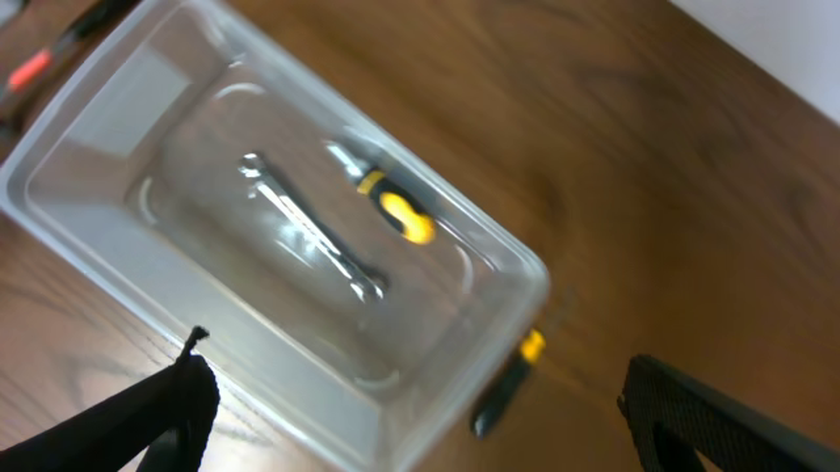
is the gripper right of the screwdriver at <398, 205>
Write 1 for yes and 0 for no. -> 1
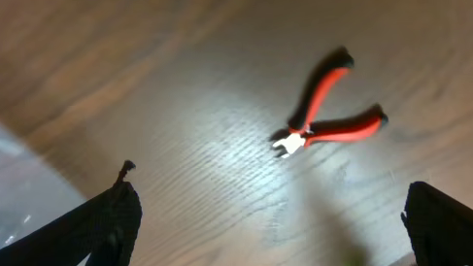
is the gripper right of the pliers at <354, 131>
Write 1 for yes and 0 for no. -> 0
